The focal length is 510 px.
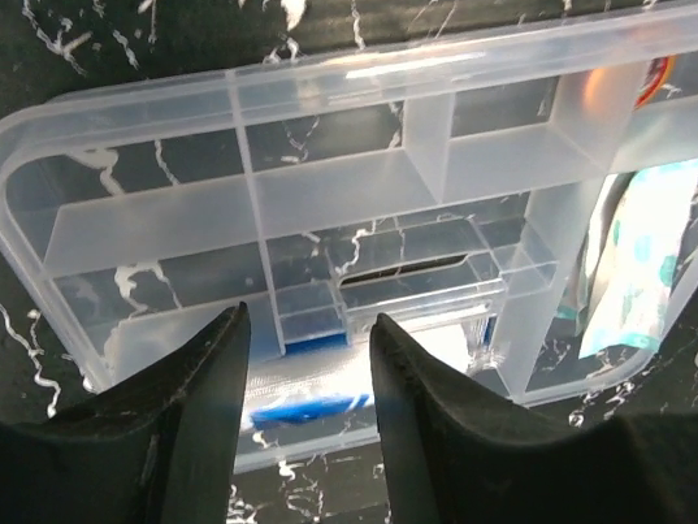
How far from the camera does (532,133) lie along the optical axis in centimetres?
15.0

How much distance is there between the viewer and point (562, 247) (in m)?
0.160

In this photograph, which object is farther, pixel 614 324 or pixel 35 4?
pixel 614 324

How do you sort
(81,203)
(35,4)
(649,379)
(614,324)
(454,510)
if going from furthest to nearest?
1. (649,379)
2. (614,324)
3. (81,203)
4. (35,4)
5. (454,510)

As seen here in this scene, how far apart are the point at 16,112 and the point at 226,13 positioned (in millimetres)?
55

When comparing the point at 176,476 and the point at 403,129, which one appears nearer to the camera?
the point at 176,476

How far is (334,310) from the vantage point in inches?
6.57

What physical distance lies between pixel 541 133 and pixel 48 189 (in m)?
0.137

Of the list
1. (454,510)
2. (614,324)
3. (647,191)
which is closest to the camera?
(454,510)

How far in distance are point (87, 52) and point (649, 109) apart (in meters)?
0.154

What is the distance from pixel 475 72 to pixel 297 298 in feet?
0.300

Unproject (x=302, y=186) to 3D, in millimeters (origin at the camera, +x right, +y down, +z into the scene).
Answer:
(-13, -20, 137)

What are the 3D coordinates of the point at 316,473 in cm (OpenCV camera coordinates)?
(-1.8, 11.6, 28.2)

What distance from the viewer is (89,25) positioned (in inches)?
4.13

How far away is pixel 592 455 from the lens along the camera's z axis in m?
0.036

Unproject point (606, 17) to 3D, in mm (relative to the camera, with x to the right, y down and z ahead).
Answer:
(66, -62, 132)

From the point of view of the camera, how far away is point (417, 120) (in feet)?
0.436

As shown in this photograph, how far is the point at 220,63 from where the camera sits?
0.386 feet

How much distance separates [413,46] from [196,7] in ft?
0.173

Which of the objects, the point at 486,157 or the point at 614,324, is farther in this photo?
the point at 614,324

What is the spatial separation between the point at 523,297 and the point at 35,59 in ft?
0.522

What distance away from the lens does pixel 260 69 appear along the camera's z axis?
4.74 inches

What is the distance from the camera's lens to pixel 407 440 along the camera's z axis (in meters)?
0.083
